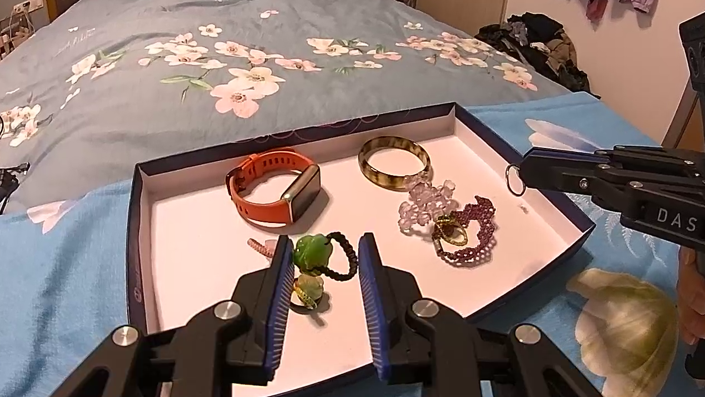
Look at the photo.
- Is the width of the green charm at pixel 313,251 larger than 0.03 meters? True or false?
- False
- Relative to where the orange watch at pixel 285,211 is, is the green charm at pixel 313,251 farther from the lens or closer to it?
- Closer
